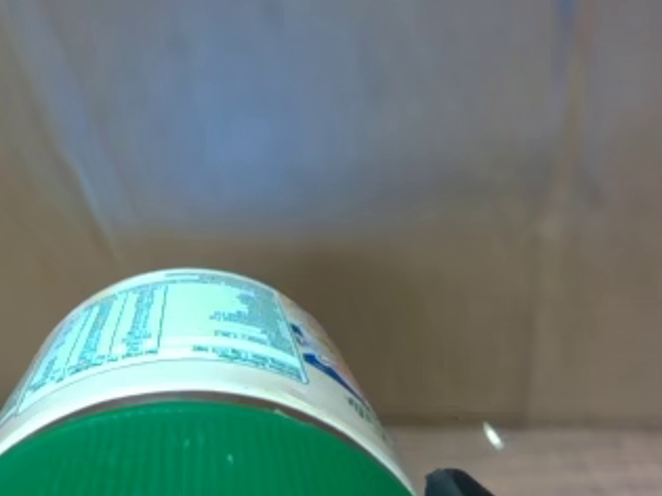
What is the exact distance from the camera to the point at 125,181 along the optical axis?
0.219 meters

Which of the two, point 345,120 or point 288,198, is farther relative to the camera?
point 288,198

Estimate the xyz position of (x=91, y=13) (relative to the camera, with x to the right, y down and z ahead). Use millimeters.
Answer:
(-65, -64, 178)

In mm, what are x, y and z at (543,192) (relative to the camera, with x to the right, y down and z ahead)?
(61, -16, 214)

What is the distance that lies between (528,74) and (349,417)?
12.9 cm

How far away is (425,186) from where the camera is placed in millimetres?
214

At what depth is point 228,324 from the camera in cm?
9.1

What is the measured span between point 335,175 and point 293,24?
5.1 centimetres

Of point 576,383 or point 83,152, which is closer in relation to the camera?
point 83,152

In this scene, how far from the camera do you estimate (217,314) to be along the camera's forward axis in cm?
9.2

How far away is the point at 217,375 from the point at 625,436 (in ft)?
0.824

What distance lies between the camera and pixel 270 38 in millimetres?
180

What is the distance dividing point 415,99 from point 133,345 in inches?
5.11

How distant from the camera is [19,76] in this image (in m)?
0.192

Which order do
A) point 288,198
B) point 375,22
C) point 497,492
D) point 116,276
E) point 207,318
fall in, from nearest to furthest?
1. point 207,318
2. point 375,22
3. point 288,198
4. point 116,276
5. point 497,492

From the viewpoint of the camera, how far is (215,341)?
0.086 meters

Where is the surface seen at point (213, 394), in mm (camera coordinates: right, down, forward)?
(-13, 17, 76)

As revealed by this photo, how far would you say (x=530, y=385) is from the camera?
0.281 meters

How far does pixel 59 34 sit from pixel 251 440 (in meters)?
0.153

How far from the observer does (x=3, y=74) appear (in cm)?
19.3

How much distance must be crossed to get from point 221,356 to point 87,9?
0.435ft

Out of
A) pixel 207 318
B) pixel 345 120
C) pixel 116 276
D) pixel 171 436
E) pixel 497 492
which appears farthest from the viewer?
pixel 497 492

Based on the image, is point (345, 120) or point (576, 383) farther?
point (576, 383)
